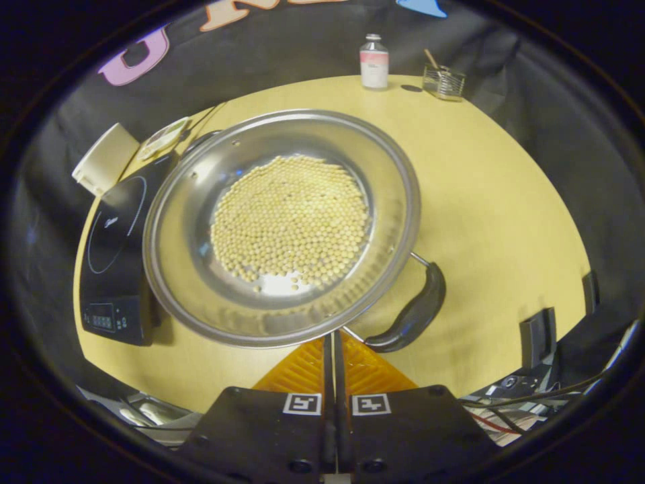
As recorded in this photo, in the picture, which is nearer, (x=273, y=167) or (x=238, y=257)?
(x=238, y=257)

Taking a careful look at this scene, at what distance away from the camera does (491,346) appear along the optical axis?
0.15 m

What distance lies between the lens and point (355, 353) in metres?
0.11

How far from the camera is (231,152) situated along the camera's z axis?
9.38 inches

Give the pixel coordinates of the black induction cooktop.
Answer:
(115, 262)

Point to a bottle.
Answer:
[373,62]

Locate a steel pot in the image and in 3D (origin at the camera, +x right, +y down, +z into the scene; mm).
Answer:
(283, 228), at (-42, -16, 228)

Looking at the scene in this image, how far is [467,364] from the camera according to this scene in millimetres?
147

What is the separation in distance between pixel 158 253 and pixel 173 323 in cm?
10.7

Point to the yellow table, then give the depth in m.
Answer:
(494, 202), 0.221 m

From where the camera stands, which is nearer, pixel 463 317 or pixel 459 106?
pixel 463 317

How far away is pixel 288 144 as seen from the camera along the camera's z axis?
245 millimetres

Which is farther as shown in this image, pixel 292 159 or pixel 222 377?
pixel 292 159

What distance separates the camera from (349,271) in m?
0.20

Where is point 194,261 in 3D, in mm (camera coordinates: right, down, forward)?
(-145, 23, 213)

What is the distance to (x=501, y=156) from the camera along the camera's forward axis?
10.09 inches

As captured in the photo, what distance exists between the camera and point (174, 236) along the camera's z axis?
0.683 feet

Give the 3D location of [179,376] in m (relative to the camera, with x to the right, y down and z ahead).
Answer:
(-0.187, 0.190, 0.177)

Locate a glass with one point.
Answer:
(444, 82)

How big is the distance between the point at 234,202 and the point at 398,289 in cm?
21.9

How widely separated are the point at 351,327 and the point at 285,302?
0.07 metres

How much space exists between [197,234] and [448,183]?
328 mm
